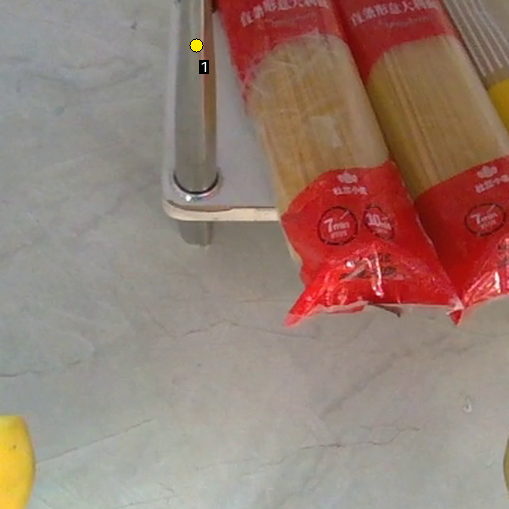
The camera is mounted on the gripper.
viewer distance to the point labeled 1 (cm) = 22.1
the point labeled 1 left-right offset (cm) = 2.8 left
